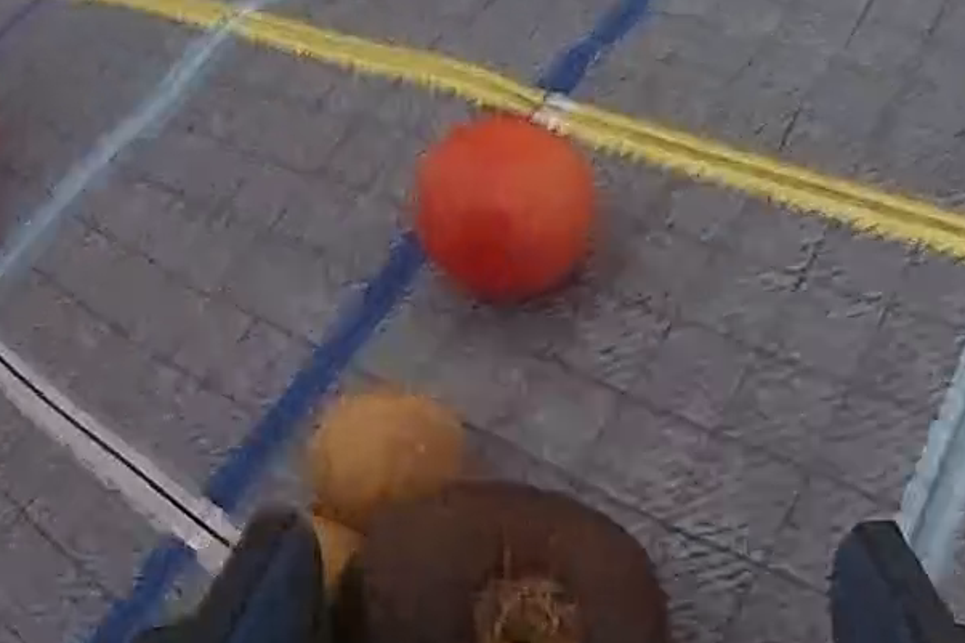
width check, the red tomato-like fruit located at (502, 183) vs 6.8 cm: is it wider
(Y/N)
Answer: N
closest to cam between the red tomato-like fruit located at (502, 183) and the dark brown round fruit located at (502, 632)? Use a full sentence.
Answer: Looking at the red tomato-like fruit located at (502, 183) and the dark brown round fruit located at (502, 632), what sits nearer the lens is the dark brown round fruit.
